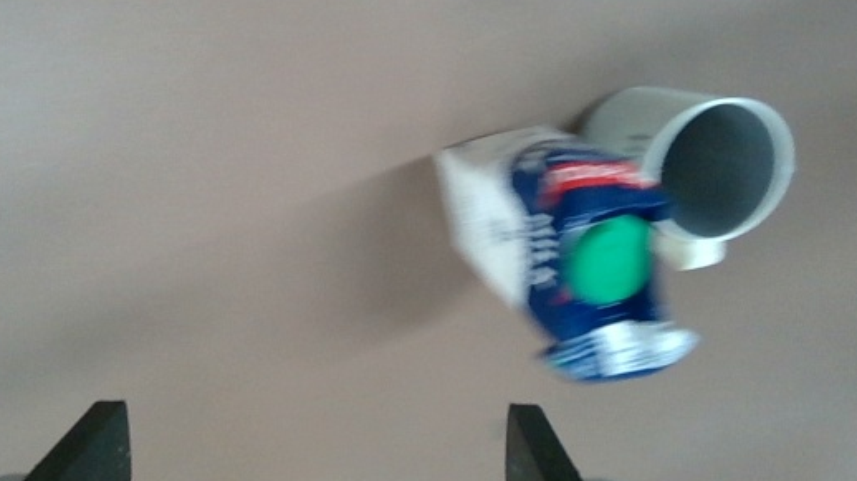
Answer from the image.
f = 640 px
[INFO] axial distance tip to the cup: 24.7 centimeters.
[INFO] the cup horizontal side vs hand: Right.
